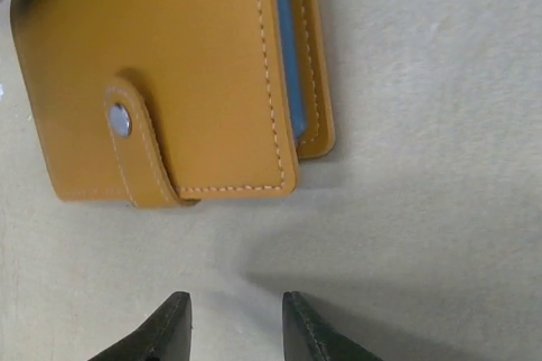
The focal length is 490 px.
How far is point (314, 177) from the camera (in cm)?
13.5
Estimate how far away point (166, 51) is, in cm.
13.0
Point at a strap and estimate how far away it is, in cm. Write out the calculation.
Pixel: (145, 177)
Edges: (106, 89), (164, 206)
Apparent span = √((164 − 106)² + (206 − 89)²) = 131 px
Real span ≈ 3.8 cm
Distance from the camera = focal length × real span ÷ apparent span = 490 × 3.8 ÷ 131 = 14.2 cm
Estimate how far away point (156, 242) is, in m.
0.18
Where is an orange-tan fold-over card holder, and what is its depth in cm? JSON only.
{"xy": [161, 64], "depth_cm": 13.2}
